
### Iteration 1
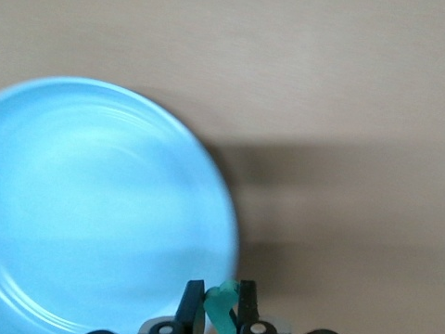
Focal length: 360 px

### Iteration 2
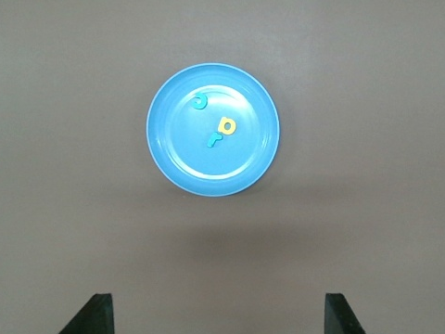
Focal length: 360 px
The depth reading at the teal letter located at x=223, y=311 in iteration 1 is 15 cm.
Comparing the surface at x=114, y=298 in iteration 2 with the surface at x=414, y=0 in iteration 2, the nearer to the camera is the surface at x=414, y=0 in iteration 2.
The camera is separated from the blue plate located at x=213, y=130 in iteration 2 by 55 cm.
